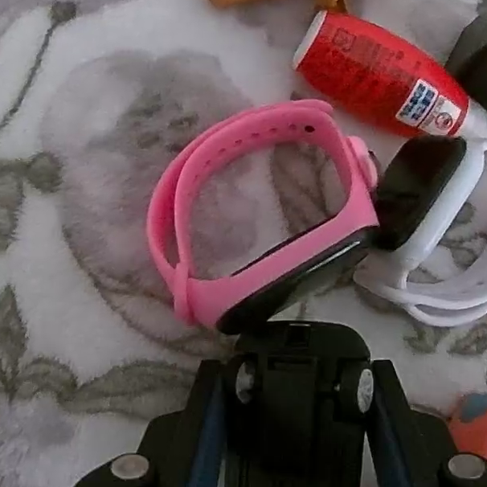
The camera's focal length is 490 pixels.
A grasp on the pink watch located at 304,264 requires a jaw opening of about 6 cm.
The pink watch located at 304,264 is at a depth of 11 cm.
